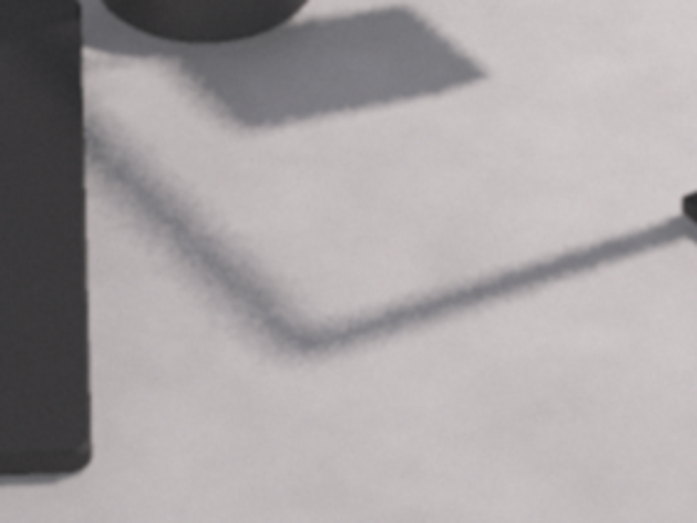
The spot at <88, 340> sits 5 ft from the camera.
Measured from the camera, the spot at <229, 6> is 6 ft away.
The spot at <455, 308> has a depth from the camera of 5 ft.
The image puts the spot at <33, 417> at a depth of 5 ft.
The distance between the lens and the spot at <182, 157> is 6 ft.
